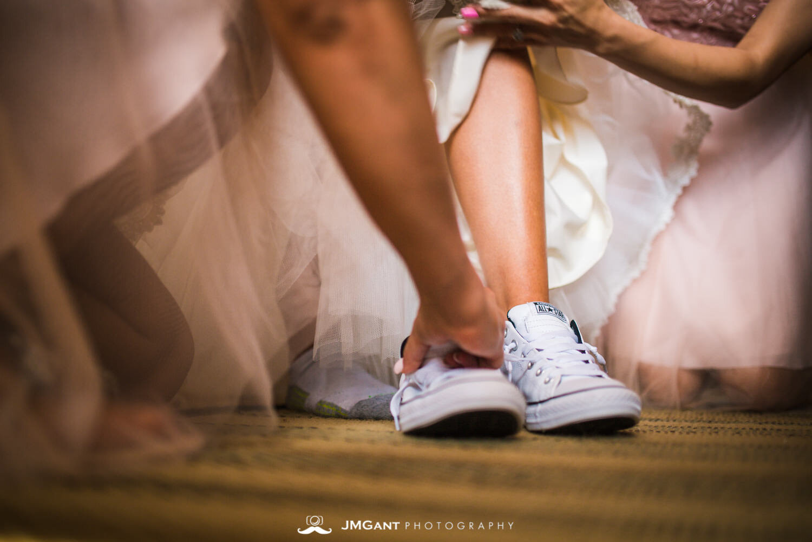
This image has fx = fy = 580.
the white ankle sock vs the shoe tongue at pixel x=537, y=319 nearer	The shoe tongue
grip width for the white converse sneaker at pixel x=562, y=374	8.3 cm
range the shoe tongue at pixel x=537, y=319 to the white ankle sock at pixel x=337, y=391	24.9 cm
